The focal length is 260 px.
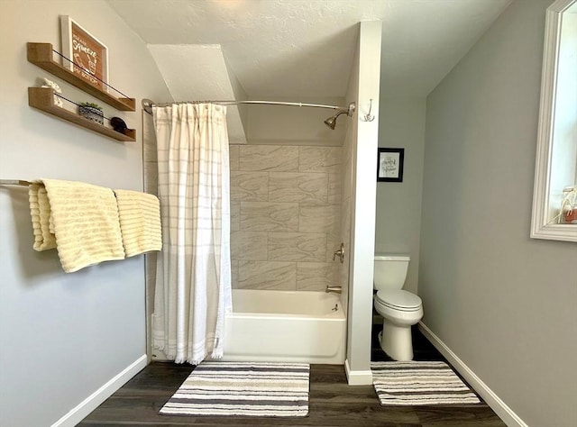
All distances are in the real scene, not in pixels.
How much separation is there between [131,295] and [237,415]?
1.00m

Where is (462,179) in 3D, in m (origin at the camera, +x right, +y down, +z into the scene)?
(1.27, -0.25, 1.86)

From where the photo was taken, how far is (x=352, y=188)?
1.73 metres

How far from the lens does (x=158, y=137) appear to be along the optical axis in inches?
70.4

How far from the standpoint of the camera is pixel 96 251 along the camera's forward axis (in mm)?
1271

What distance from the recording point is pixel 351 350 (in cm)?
169

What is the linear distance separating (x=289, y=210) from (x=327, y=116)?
101cm

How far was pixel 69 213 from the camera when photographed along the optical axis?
114 cm

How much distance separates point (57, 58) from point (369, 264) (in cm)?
194

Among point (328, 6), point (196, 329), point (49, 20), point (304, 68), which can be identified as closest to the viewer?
point (49, 20)

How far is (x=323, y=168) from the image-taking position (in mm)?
2564

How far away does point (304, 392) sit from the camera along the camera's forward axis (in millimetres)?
1598

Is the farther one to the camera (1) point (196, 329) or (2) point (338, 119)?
(2) point (338, 119)

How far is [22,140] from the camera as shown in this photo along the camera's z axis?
1076 mm

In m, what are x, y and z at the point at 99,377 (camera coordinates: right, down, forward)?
(-1.10, 0.95, 1.49)

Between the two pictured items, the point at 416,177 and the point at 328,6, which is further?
the point at 416,177

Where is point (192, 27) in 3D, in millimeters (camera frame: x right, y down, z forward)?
(-618, -1199, 1649)

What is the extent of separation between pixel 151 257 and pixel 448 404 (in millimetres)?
2138

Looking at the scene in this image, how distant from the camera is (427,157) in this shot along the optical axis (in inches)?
96.3

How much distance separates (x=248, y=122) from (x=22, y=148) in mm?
1786

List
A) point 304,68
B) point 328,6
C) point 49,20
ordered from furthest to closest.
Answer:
point 304,68, point 328,6, point 49,20

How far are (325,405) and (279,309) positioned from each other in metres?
1.15

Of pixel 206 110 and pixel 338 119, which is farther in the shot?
pixel 338 119
